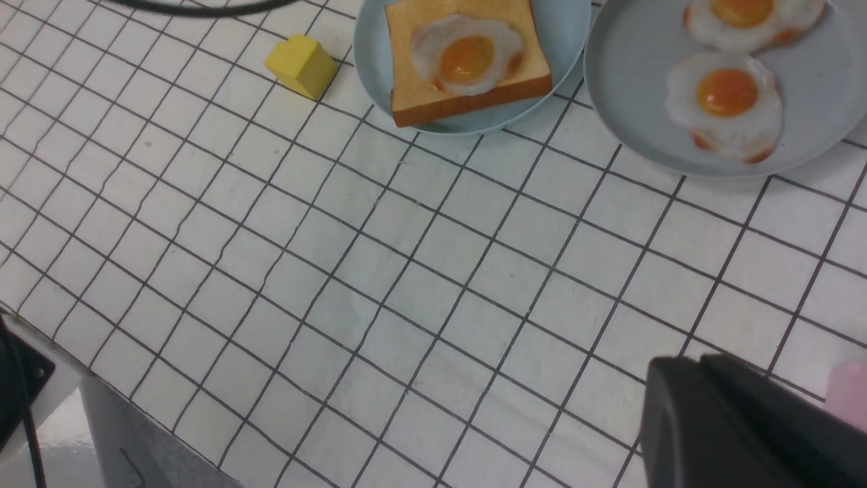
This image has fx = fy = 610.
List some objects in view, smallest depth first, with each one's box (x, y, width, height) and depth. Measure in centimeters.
fried egg: [665, 52, 118, 111], 41.5 cm
bread slice: [385, 0, 167, 127], 44.8 cm
fried egg: [410, 14, 114, 82], 45.0 cm
gray plate: [585, 0, 282, 178], 45.2 cm
light blue plate: [354, 0, 237, 135], 47.1 cm
yellow block: [265, 34, 72, 66], 48.8 cm

